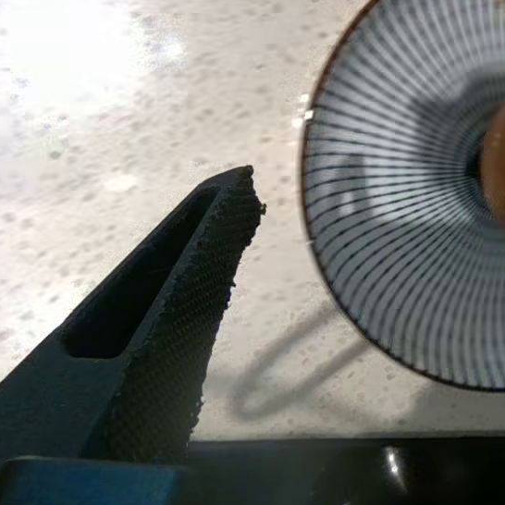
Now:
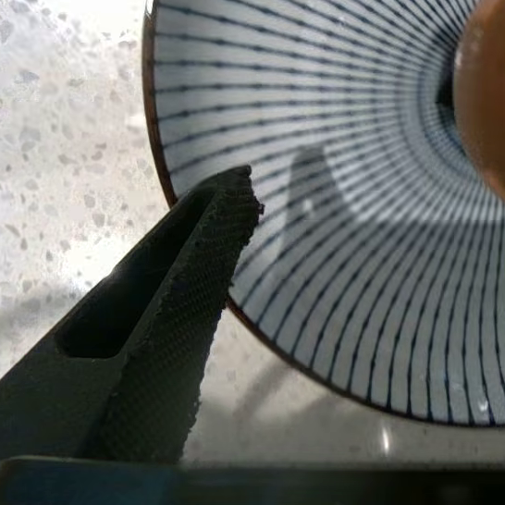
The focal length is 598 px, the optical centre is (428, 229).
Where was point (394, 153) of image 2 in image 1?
[438, 208]
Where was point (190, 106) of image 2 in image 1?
[322, 181]
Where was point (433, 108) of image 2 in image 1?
[463, 178]
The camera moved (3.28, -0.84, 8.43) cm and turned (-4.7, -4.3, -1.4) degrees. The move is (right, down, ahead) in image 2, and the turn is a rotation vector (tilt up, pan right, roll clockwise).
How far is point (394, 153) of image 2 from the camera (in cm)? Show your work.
Match in image 1: (438, 208)
Lens distortion: small
Corrected for the turn = (438, 208) rotated by (4.7, 4.3, 1.4) degrees = (484, 159)
Parallax in x = 484 - 394 = 90 px
Pixels from centre = 484 - 428 = 56 px
Depth = (focal length * move right - pixels from centre * move ahead) / parallax = (598 * 3.28 - 56 * 8.43) / 90 = (1961.44 - 472.08) / 90 = 1489.36 / 90 = 16.5 cm
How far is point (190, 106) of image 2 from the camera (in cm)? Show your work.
Match in image 1: (322, 181)
Lens distortion: small
Corrected for the turn = (322, 181) rotated by (4.7, 4.3, 1.4) degrees = (369, 130)
Parallax in x = 369 - 190 = 179 px
Pixels from centre = 369 - 428 = -59 px
Depth = (focal length * move right - pixels from centre * move ahead) / parallax = (598 * 3.28 - (-59) * 8.43) / 179 = (1961.44 - (-497.37)) / 179 = 2458.81 / 179 = 13.7 cm
